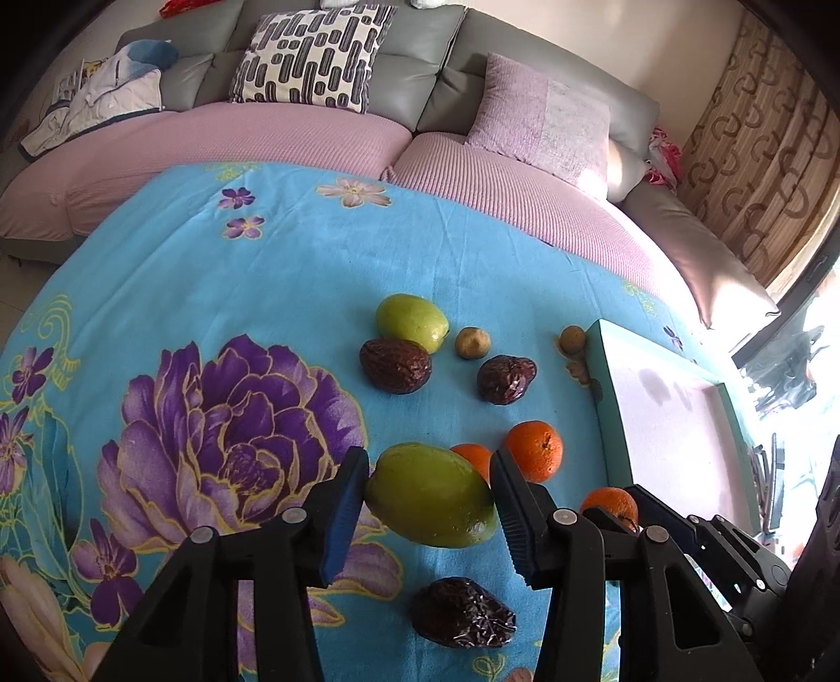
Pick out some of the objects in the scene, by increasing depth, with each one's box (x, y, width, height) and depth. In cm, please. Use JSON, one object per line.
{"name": "dark red dried date", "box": [409, 577, 107, 71], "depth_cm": 11.0}
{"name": "orange tangerine", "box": [449, 443, 45, 42], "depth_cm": 16.1}
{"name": "orange tangerine", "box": [504, 421, 60, 62], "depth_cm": 17.5}
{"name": "dark red dried date", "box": [359, 339, 73, 56], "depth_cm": 18.2}
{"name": "dark red dried date", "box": [477, 355, 60, 50], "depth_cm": 19.7}
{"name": "white tray", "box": [586, 320, 173, 212], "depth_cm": 26.0}
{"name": "pink pillow", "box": [467, 54, 143, 145], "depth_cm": 57.1}

